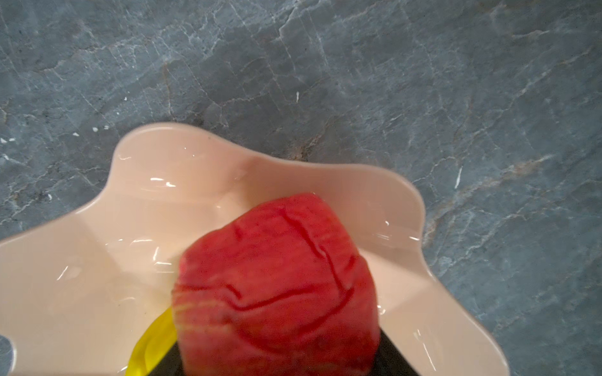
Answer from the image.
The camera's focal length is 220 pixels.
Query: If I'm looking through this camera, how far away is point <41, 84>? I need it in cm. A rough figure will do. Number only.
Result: 13
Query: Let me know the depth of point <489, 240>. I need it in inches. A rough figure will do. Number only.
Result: 7
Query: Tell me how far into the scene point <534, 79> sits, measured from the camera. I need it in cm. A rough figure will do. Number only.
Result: 16
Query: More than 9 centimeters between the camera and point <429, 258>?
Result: Yes
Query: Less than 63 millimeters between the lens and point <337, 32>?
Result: No
